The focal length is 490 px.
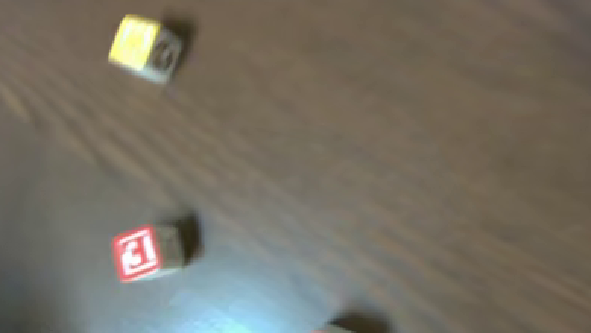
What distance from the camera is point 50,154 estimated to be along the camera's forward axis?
387mm

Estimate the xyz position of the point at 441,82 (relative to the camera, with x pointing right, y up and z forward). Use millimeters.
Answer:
(90, 51, 304)

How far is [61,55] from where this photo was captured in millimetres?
399

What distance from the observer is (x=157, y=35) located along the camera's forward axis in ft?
1.112

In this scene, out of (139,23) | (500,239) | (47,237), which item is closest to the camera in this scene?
(500,239)

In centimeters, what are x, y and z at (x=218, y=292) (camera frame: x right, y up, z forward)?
(-5.1, -8.4, 32.5)

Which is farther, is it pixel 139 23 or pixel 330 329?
pixel 139 23

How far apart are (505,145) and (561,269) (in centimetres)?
7.8

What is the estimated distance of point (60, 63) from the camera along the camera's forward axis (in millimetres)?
398

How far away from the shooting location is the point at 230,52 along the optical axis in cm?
35.3

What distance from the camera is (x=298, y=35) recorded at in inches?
13.35

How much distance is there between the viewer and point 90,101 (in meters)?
0.383

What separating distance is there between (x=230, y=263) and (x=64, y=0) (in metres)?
0.253

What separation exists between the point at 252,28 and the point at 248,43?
0.011 metres

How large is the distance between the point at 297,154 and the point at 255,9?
108 mm

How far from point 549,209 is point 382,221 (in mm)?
96

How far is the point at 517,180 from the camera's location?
0.918 ft

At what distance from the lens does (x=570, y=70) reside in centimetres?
28.1

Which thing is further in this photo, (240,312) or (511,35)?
(240,312)

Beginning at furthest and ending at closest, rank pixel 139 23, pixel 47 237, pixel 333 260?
pixel 47 237
pixel 139 23
pixel 333 260

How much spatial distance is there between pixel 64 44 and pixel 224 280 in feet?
0.747

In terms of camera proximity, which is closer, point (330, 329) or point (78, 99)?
point (330, 329)

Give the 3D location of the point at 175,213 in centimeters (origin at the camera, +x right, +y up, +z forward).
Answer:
(-8.3, -3.3, 34.5)
